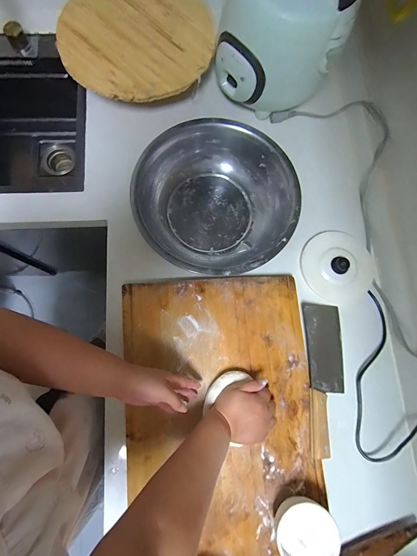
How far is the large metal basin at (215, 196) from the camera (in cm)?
54.7
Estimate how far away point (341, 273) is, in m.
0.542
